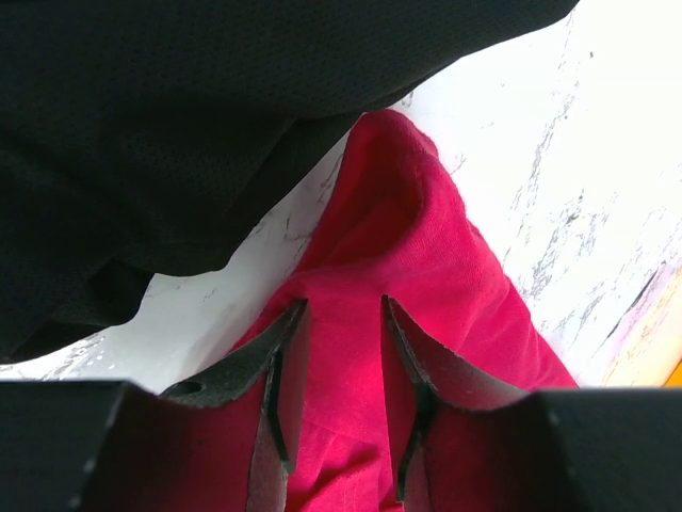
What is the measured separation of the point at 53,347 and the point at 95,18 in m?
0.07

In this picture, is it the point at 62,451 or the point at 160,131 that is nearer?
the point at 62,451

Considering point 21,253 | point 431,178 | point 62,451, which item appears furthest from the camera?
point 431,178

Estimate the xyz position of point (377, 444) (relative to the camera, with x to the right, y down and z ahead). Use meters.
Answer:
(0.015, 0.091, 0.203)

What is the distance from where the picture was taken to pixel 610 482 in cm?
2.9

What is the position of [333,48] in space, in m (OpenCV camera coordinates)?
(-0.003, -0.038, 0.076)

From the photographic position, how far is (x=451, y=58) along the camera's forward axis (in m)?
0.09

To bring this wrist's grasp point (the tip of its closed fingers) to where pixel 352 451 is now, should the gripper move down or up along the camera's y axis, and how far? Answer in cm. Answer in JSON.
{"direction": "down", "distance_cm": 7.3}

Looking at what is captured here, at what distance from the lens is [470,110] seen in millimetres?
165

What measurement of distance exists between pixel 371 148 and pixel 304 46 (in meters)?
0.07

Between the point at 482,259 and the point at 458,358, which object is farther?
the point at 482,259

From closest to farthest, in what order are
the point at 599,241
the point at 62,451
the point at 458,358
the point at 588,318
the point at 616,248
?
the point at 62,451
the point at 458,358
the point at 599,241
the point at 616,248
the point at 588,318

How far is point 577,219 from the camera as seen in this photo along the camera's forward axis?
250 mm

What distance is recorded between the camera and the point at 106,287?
0.09m

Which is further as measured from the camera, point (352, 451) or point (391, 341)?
point (352, 451)

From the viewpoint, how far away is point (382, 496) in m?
0.22

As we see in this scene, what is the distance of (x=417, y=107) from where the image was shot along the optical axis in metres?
0.15

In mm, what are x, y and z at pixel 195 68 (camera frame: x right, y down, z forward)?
(-24, -29, 64)

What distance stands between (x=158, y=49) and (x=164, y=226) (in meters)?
0.03

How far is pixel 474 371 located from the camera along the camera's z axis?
84mm

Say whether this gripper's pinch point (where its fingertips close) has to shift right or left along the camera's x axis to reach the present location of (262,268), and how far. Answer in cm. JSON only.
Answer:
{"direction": "left", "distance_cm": 2.6}

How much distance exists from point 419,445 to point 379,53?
7.3cm

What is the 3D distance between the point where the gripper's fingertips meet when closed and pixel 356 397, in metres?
0.05

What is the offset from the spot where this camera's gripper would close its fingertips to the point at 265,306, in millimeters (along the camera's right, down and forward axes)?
(-27, -2, -4)

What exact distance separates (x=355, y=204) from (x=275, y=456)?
0.09m

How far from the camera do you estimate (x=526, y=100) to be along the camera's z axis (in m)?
0.18

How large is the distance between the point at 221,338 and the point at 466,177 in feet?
0.39
